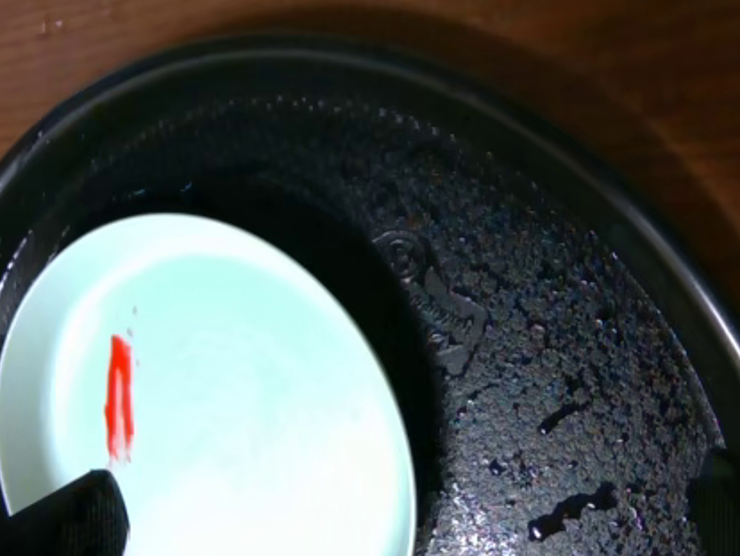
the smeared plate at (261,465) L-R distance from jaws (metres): left: 0.050
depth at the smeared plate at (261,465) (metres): 0.219
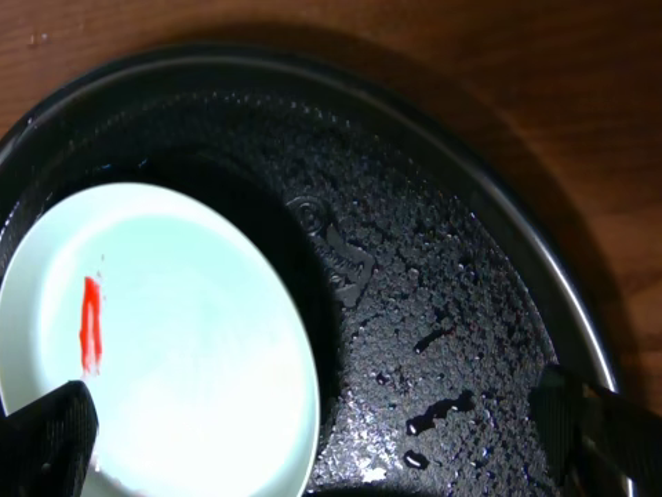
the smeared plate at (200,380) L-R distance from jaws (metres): left: 0.050
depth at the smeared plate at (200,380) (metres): 0.219
